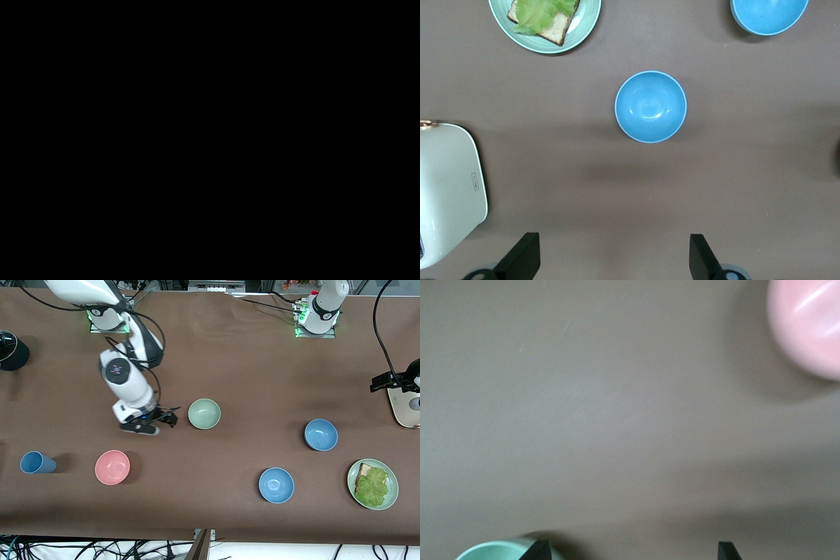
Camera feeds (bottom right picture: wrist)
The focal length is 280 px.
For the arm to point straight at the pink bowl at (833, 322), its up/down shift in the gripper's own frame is 16 cm up.
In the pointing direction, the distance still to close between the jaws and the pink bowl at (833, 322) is 12 cm.
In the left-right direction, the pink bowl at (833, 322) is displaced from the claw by 18 cm to the right.
